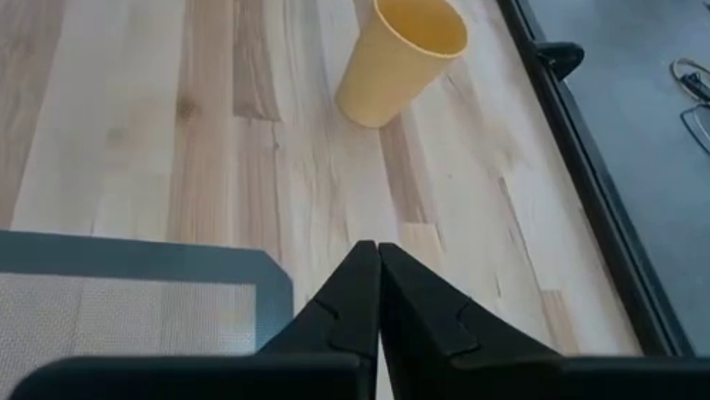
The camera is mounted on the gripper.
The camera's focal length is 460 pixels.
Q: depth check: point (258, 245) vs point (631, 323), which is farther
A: Point (631, 323).
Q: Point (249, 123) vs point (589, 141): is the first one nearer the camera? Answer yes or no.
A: Yes.
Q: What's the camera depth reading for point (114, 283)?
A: 27 cm.
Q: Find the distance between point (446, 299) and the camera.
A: 8 cm.
